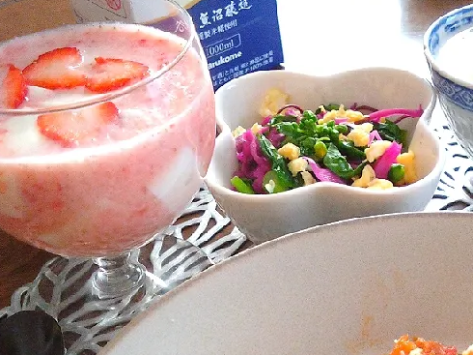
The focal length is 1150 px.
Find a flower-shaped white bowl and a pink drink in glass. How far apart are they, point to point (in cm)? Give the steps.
Flower-shaped white bowl: at (323, 192), depth ≈ 48.6 cm
Pink drink in glass: at (80, 141), depth ≈ 43.9 cm
Offset in the image plane ≈ 9.2 cm
Depth offset = 48.6 − 43.9 = 4.7 cm
Distance = √(offset in the image plane² + depth offset²) = √(9.2² + 4.7²) = 10.3 cm
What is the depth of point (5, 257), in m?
0.514
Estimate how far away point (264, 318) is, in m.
0.452
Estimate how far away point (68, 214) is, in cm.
44.9
